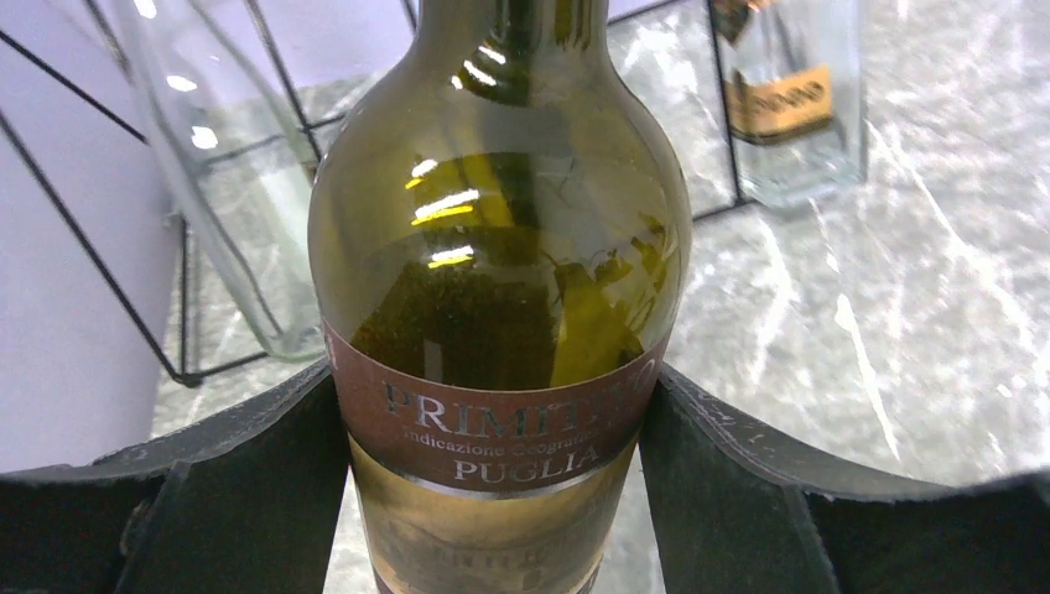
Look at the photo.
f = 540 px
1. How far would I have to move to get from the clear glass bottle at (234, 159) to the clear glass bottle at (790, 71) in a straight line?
32.6 cm
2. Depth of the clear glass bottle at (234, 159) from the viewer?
32.0 cm
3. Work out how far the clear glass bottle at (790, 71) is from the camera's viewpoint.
29.5 cm
